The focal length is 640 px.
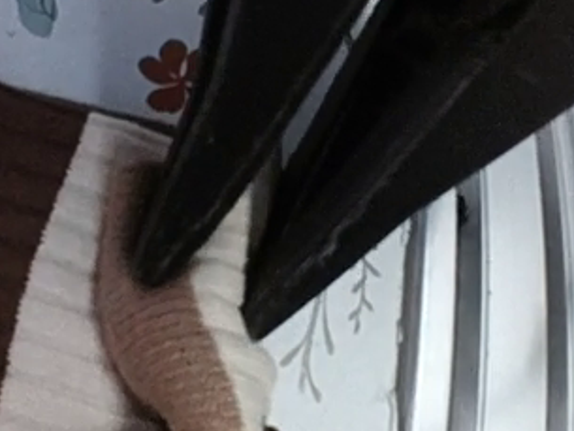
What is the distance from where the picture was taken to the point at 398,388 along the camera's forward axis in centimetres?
12.6

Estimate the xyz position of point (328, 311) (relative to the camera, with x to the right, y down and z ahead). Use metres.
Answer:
(0.008, 0.019, 0.125)

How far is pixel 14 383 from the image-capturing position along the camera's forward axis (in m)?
0.090

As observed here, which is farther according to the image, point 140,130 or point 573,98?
point 140,130

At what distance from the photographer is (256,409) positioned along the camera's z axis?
3.40 inches

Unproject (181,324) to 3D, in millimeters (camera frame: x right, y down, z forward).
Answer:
(-15, 16, 91)

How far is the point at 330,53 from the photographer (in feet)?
0.259

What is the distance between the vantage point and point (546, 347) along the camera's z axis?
5.77 inches

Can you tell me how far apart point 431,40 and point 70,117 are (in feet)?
0.217

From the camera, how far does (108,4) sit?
0.130 meters

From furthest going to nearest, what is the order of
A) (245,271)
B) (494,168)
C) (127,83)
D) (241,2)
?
1. (494,168)
2. (127,83)
3. (245,271)
4. (241,2)

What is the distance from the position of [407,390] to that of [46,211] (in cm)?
7.8

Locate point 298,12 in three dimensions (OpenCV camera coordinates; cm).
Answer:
(0.2, -2.5, 7.6)

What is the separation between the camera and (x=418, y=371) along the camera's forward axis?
129 millimetres

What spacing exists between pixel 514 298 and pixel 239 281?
0.266 feet

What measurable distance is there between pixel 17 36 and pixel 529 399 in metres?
0.137

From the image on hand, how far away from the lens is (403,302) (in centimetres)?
13.4

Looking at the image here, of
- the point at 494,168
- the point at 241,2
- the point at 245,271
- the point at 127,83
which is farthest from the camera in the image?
the point at 494,168

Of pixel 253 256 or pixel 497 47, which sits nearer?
pixel 497 47

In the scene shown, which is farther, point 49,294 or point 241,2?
point 49,294

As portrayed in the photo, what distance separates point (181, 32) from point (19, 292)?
0.225ft

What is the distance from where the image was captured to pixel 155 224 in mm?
91

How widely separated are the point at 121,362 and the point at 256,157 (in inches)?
1.50
